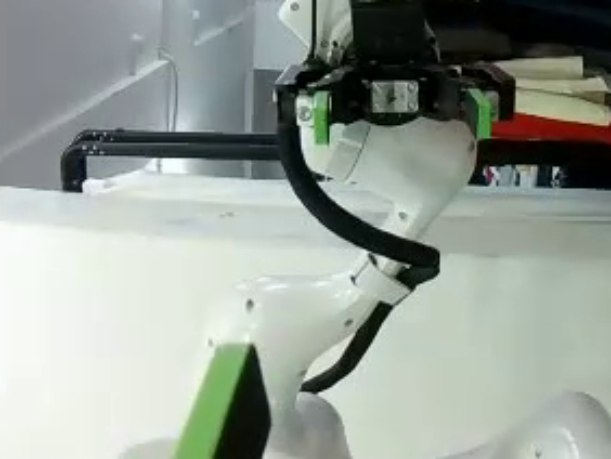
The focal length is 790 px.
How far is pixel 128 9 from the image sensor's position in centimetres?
347.4

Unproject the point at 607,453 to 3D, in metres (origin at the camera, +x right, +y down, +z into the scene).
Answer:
(0.317, 0.252, 0.790)

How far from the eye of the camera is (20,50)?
8.330ft

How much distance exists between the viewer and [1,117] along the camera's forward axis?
2450 mm

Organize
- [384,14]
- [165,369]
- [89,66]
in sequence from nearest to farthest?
1. [384,14]
2. [165,369]
3. [89,66]

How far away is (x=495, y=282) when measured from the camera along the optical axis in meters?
1.897

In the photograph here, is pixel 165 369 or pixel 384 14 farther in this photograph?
pixel 165 369

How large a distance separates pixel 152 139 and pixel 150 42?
166.4cm

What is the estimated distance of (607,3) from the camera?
1666 mm

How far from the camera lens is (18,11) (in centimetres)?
248.2

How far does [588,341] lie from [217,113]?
3552 millimetres

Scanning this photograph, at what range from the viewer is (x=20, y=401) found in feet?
6.987

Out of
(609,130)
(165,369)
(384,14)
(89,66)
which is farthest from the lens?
(89,66)

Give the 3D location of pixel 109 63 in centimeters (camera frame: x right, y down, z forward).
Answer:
(-86.9, -69.2, 331.1)

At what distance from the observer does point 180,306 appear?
1974 mm

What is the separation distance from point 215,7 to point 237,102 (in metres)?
0.930

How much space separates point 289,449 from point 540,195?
1672 mm

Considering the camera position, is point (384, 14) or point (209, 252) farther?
point (209, 252)

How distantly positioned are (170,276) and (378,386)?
1.981ft

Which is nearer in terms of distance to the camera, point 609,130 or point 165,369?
point 609,130

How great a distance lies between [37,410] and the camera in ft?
6.991

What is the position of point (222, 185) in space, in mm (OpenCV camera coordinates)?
(-261, -134, 2442)

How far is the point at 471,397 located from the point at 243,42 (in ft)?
13.667
